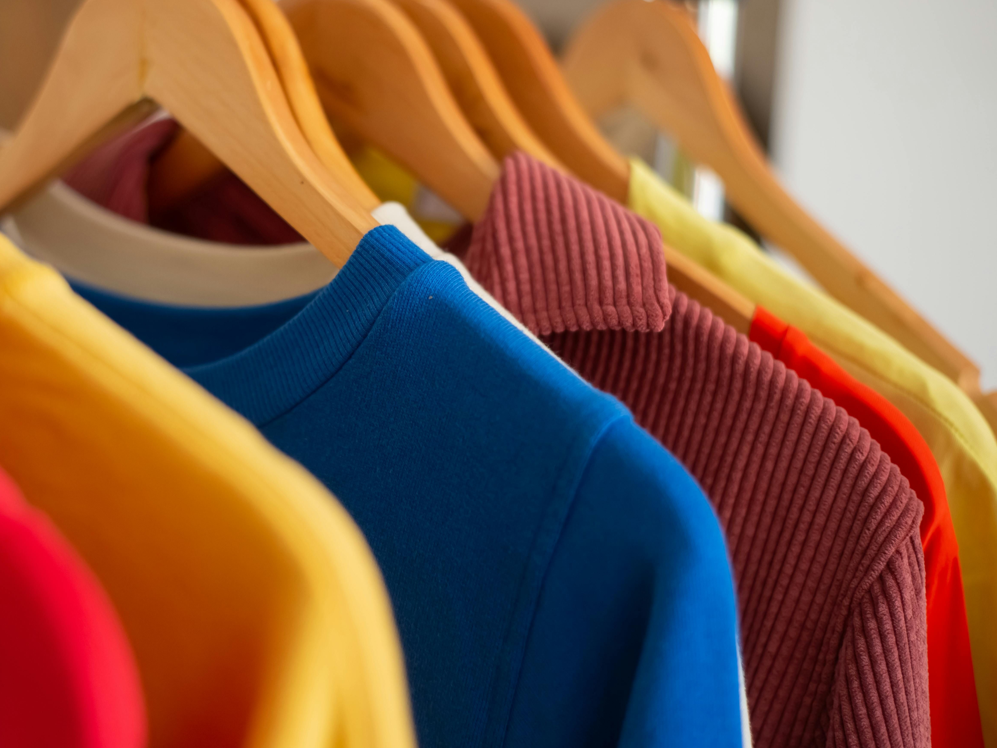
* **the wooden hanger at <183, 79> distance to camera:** 715 millimeters
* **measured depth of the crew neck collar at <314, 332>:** 641 millimeters
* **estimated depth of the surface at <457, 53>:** 844 millimeters
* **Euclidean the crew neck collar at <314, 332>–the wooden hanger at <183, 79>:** 161 millimeters
